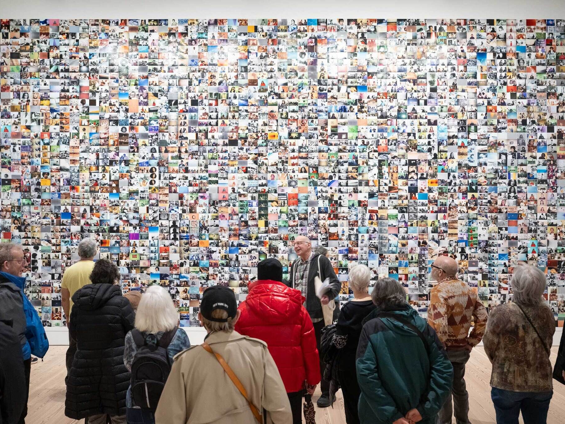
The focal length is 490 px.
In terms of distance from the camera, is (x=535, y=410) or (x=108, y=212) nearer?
(x=535, y=410)

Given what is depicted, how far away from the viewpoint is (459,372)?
431 cm

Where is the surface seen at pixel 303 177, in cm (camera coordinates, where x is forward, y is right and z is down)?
(777, 33, -54)

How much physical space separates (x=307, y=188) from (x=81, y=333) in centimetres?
469

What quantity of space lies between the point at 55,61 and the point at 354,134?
15.9ft

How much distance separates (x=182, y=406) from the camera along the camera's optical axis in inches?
90.5

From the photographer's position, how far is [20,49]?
305 inches

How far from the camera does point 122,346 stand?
3.76 m

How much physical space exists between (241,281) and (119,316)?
4081 mm

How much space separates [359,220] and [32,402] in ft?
16.5

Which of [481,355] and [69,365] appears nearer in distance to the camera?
[69,365]

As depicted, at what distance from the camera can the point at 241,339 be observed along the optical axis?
95.5 inches

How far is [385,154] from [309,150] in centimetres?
121

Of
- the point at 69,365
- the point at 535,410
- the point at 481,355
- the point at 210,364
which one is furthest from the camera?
the point at 481,355

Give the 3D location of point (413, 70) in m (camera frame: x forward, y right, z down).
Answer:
(7.83, 2.09, -2.26)

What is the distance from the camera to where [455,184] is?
779 cm

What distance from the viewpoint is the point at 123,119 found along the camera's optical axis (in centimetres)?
777

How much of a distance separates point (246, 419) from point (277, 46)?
654cm

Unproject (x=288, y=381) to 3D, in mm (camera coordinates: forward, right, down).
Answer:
(3610, 42, 1247)

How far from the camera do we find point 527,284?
3528 millimetres

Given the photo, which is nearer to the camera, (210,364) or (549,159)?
(210,364)

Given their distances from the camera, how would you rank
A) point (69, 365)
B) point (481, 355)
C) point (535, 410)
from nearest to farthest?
point (535, 410)
point (69, 365)
point (481, 355)

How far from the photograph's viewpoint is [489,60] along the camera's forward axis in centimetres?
782
